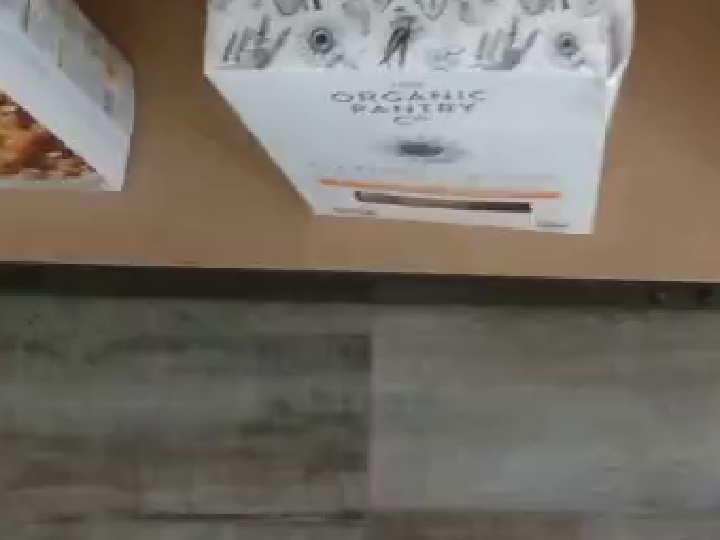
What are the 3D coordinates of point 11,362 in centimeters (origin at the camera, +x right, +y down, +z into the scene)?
(-16.9, 4.5, 63.7)

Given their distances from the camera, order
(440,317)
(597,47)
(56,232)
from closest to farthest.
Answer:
1. (597,47)
2. (56,232)
3. (440,317)

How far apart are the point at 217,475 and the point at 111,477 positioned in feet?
0.168

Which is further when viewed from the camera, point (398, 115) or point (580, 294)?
point (580, 294)

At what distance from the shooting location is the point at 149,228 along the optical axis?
0.562 m

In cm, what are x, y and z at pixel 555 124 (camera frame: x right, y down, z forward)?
(6.2, -4.6, 40.0)

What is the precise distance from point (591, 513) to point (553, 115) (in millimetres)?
247

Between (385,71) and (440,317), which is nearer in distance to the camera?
(385,71)

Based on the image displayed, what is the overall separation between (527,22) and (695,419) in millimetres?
280

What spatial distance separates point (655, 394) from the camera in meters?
0.585

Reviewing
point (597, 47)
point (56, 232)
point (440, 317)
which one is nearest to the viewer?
point (597, 47)

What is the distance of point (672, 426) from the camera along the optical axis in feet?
1.905

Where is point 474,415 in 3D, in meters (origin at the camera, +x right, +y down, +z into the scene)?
(0.054, 0.068, 0.596)

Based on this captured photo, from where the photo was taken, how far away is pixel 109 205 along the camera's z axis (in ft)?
1.859

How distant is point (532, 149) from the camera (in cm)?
42.6

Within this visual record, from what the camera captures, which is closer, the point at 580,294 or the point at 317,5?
the point at 317,5

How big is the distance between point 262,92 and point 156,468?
27.6cm

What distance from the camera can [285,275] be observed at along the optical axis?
24.37 inches

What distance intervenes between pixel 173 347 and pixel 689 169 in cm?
26.0

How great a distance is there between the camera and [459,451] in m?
0.593

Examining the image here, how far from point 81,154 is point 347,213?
0.109m

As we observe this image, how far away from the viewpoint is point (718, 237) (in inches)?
20.66

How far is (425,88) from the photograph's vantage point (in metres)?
0.381
